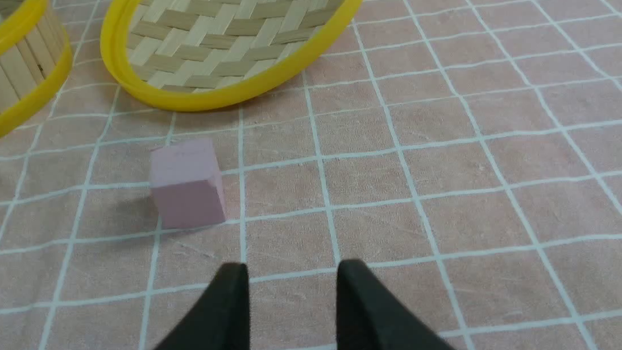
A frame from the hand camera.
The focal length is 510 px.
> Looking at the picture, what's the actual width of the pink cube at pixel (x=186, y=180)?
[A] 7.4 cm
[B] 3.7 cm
B
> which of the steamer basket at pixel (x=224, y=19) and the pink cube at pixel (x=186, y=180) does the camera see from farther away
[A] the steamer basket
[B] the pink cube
A
